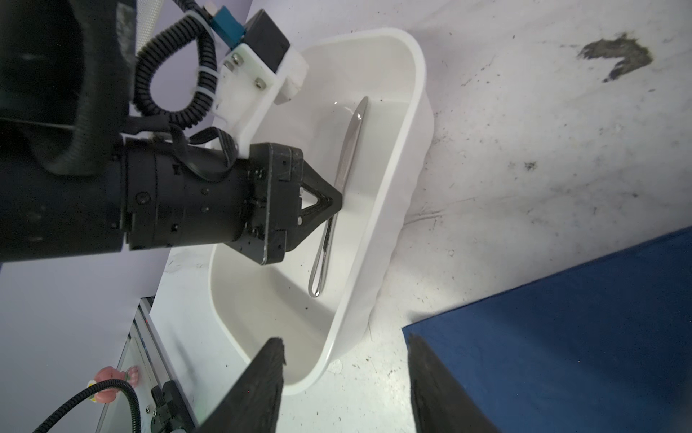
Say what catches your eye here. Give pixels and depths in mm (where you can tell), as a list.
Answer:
- knife (350, 147): 248 mm
- napkin (561, 338): 131 mm
- white dish (420, 94)

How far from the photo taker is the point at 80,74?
8.2 cm

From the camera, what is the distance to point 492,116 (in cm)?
17.7

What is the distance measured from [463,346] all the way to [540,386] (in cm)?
3.9

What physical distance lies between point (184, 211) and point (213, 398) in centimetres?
28.6

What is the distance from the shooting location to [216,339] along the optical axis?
1.040 feet

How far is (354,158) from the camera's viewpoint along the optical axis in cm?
24.3

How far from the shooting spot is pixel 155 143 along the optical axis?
0.409 feet

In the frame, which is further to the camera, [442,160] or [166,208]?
[442,160]

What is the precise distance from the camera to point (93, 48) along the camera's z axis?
0.08 m

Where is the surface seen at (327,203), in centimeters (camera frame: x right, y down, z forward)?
(-1.3, -0.5, 21.7)

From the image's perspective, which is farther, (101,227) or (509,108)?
(509,108)

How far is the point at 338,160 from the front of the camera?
0.25 m

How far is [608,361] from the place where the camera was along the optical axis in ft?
0.39

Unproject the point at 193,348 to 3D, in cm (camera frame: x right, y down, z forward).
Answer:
(-21.2, 18.6, 34.6)

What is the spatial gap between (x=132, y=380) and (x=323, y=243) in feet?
1.48

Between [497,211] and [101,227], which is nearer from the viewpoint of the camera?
[101,227]

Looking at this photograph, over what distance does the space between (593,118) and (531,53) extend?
6.1 centimetres
